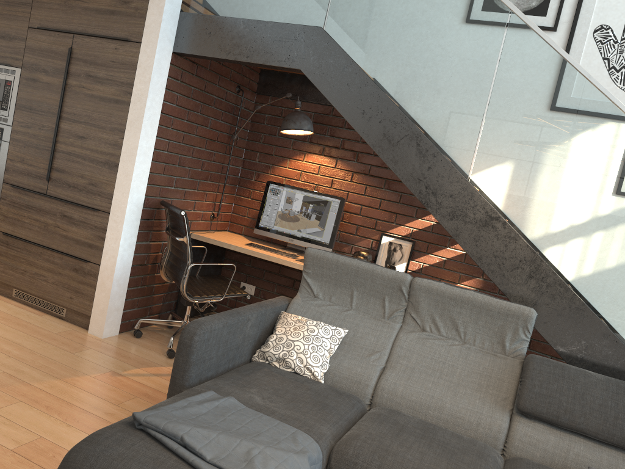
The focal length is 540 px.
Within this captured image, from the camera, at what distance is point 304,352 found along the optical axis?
2729mm

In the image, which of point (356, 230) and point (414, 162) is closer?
point (414, 162)

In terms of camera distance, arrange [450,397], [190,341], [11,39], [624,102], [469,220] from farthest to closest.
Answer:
[11,39] → [624,102] → [469,220] → [450,397] → [190,341]

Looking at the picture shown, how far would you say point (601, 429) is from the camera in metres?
2.37

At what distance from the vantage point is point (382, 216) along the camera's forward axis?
4.35 meters

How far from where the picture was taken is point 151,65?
11.6 feet

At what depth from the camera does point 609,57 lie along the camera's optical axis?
372 cm

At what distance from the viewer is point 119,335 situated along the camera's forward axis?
3837mm

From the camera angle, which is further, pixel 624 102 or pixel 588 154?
pixel 624 102

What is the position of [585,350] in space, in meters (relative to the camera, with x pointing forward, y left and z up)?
(2.73, -1.38, -0.58)

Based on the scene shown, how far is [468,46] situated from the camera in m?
2.97

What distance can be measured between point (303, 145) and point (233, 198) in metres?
0.80

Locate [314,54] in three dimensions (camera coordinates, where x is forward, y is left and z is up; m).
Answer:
(3.27, -0.01, 1.09)

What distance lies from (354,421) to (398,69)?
195 centimetres

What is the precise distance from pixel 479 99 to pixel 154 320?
2.61 metres

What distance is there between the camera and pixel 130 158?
3602 millimetres

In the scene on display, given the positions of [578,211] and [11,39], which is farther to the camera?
[11,39]

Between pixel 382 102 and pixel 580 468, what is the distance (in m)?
2.07

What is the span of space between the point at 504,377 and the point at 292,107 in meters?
2.89

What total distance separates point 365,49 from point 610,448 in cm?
241

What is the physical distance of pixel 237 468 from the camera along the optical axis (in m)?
1.68

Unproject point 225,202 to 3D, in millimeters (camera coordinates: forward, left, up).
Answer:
(4740, 762, 281)

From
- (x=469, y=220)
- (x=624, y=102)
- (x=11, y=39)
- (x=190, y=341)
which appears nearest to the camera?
(x=190, y=341)
